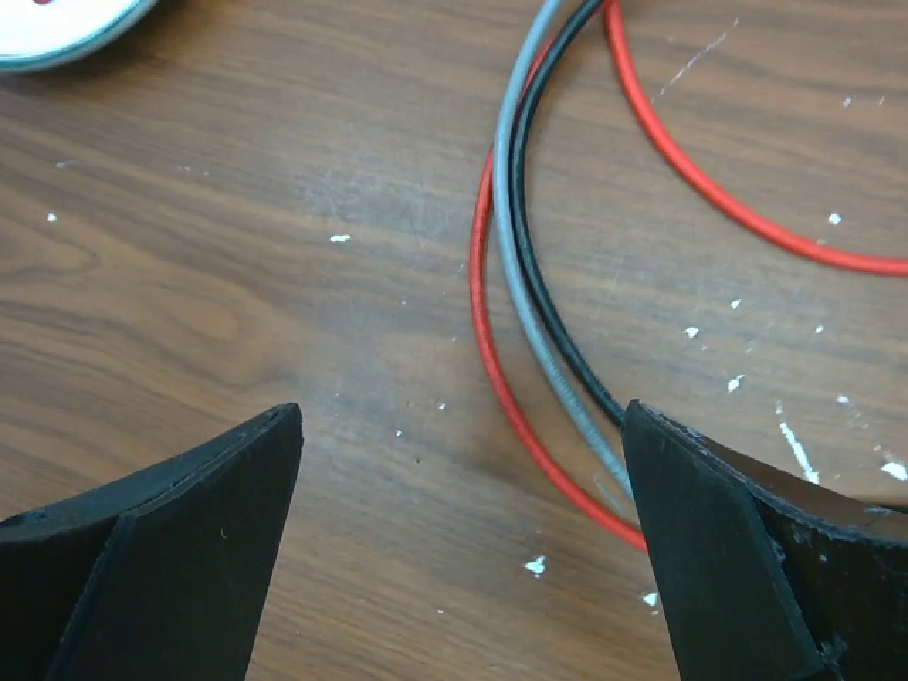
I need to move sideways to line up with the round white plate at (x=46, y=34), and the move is 18.7 centimeters left.
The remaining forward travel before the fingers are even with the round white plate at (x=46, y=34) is 18.5 centimeters.
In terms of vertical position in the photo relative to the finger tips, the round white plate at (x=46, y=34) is further up.
